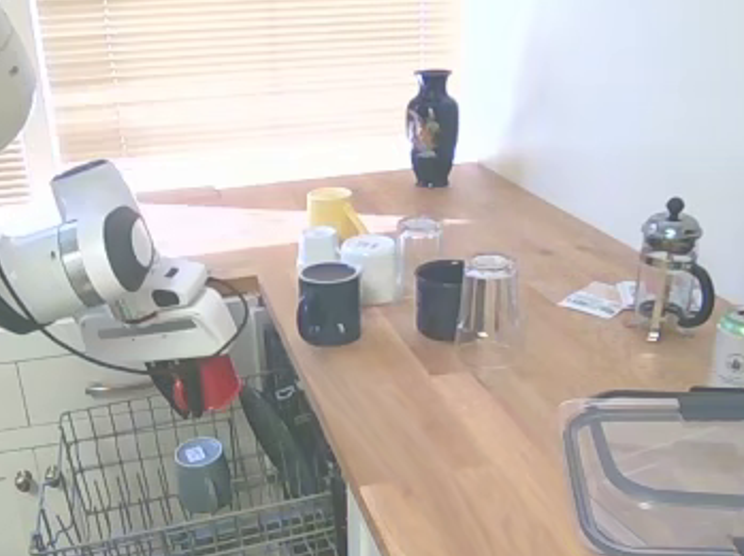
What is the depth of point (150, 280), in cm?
95.4
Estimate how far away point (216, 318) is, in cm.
97.3
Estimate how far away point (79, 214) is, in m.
0.857
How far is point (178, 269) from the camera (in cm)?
97.2
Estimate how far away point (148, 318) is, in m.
0.983
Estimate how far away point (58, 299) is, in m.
0.848
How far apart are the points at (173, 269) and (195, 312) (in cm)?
5.9
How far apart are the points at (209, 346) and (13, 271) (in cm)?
24.8
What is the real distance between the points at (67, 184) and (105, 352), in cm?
24.5
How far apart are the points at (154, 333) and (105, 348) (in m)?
0.081
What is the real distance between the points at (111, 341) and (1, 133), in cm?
38.5
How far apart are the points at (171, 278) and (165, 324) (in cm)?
6.5
